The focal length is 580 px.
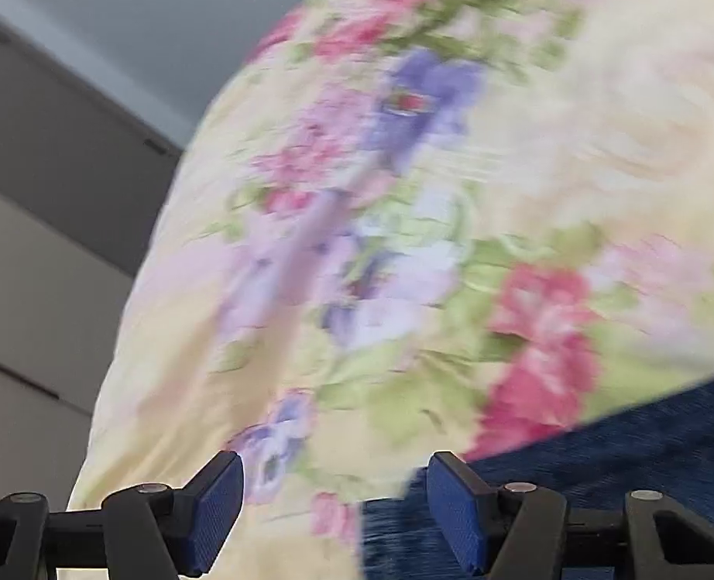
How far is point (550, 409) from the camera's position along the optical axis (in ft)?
0.666

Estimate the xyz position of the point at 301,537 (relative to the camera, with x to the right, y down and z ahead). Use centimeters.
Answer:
(-2.5, 11.5, 25.1)

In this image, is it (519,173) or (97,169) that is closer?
(519,173)

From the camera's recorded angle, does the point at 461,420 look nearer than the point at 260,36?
Yes

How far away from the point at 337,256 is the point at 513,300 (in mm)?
138

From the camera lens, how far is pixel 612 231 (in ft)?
0.722

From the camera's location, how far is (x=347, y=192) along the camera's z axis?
375 millimetres

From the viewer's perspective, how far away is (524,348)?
22.5 centimetres

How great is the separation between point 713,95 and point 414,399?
198mm

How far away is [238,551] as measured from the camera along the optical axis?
26.9 cm

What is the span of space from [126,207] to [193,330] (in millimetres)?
2139

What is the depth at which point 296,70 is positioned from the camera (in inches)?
21.88

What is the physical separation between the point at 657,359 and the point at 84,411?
1511 millimetres

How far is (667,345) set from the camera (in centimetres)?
17.9

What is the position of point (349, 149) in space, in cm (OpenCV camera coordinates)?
(-0.5, -9.9, 40.2)

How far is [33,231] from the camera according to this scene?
55.95 inches

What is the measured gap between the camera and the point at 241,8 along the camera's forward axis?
2.024 meters

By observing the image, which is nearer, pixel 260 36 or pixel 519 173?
pixel 519 173

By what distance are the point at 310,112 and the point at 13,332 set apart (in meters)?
1.215

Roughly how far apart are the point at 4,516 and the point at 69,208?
2.322m

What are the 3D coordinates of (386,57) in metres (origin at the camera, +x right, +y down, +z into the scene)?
(0.024, -0.188, 0.442)

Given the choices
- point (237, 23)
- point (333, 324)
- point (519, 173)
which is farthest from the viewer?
point (237, 23)

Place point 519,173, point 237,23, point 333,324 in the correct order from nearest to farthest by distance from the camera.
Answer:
point 519,173 → point 333,324 → point 237,23
